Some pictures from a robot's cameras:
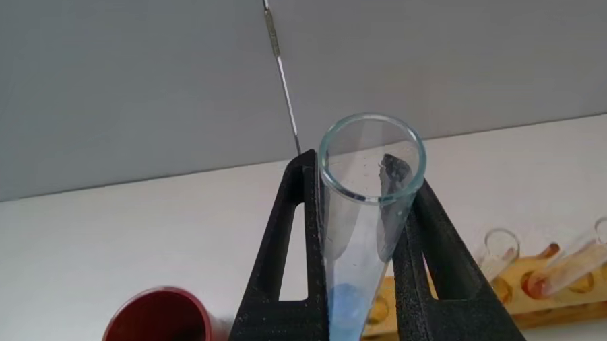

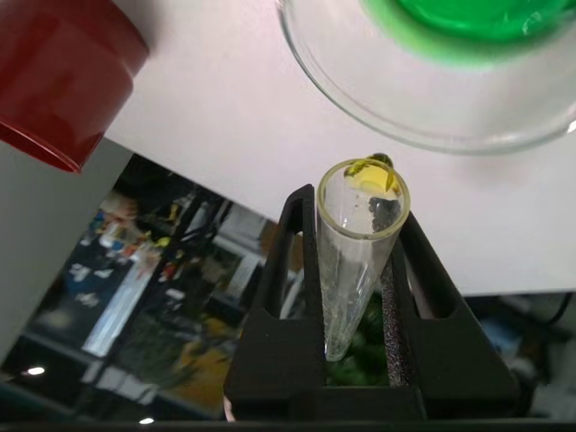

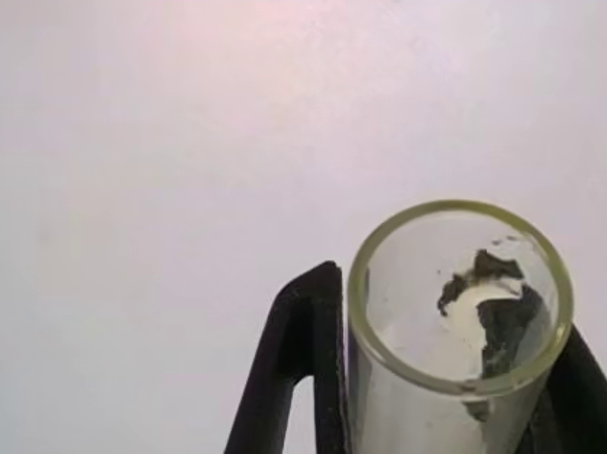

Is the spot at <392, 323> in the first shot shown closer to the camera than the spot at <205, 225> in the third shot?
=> Yes.
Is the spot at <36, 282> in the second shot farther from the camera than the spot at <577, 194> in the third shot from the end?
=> Yes.
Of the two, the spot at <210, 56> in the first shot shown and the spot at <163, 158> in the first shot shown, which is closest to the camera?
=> spot at <210, 56> in the first shot shown
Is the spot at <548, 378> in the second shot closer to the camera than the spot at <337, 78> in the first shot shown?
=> No.
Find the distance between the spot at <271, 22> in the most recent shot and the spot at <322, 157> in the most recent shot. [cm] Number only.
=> 5
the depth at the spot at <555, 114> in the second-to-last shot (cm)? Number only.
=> 11
